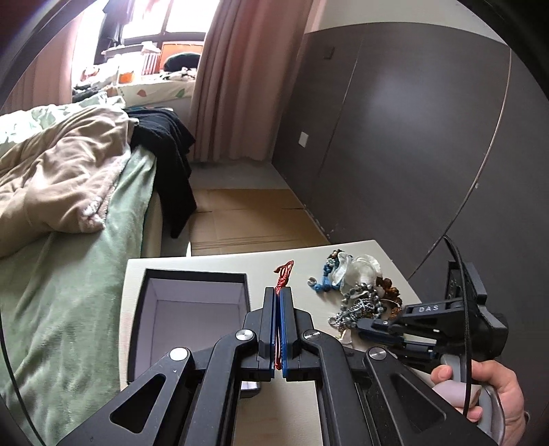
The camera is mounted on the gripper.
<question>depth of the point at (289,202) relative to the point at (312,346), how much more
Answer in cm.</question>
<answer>approximately 124 cm</answer>
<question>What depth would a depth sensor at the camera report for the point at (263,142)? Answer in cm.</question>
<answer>approximately 149 cm</answer>
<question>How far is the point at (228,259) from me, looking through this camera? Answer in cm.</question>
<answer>approximately 29 cm</answer>
